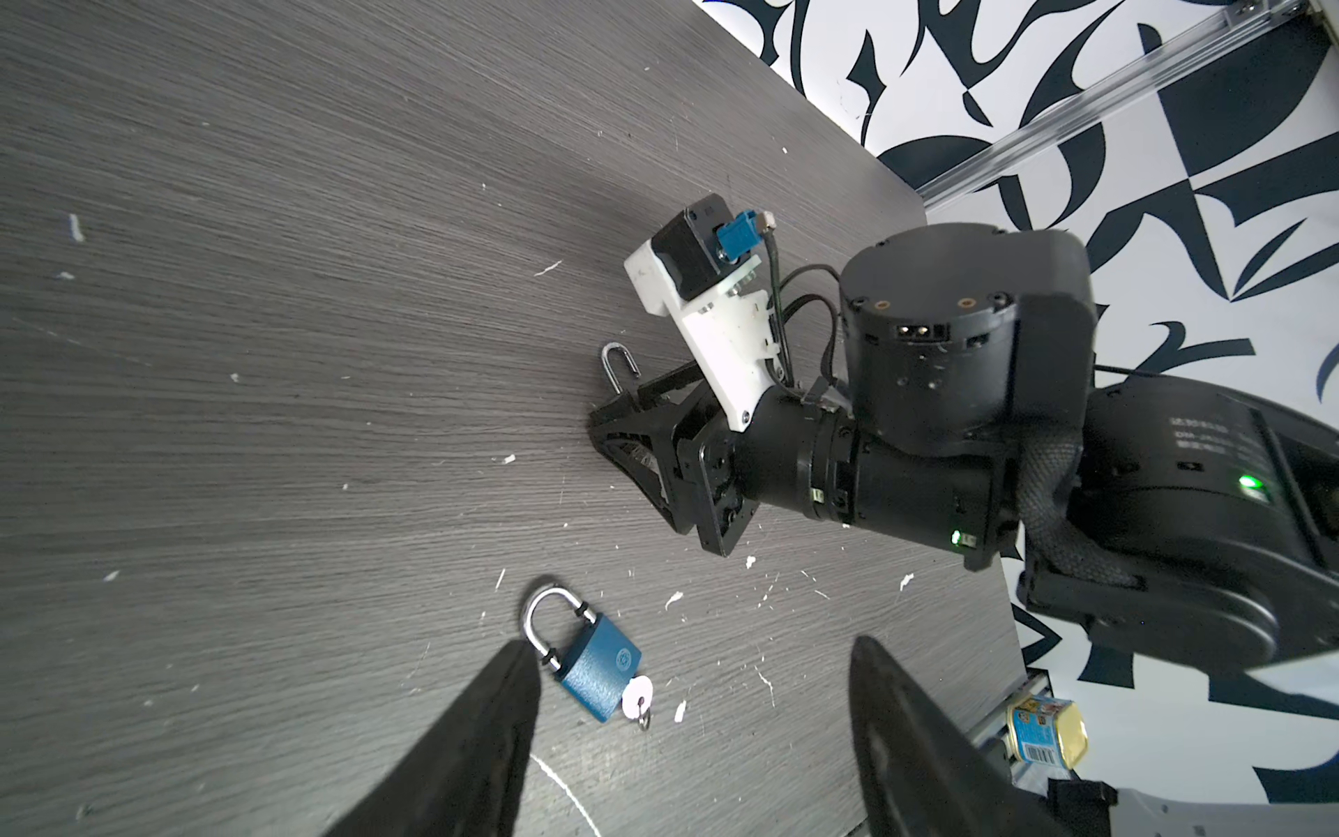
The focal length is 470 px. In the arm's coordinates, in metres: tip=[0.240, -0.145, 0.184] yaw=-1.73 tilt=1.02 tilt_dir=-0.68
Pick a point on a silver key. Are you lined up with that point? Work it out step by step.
Silver key: at (638, 698)
Going straight down, the gripper lands at: (447, 626)
Error right in the image ≈ 0.107 m
Error up in the image ≈ -0.041 m
Image right, in the arm's axes = (cos(yaw), sin(yaw)) = (cos(-1.73), sin(-1.73)) = (-0.159, -0.987)
Image up, in the arm's axes = (-sin(yaw), cos(yaw)) = (0.987, -0.159)
Move = error right · image right + error up · image up = 0.107 · (-0.159, -0.987) + (-0.041) · (0.987, -0.159) = (-0.057, -0.099) m
Goal = tip + move = (0.240, -0.145) + (-0.057, -0.099) = (0.183, -0.244) m
Distance to move = √((-0.057)² + (-0.099)²) = 0.114 m
Lined up (within 0.02 m)? 0.114 ≥ 0.02, so no
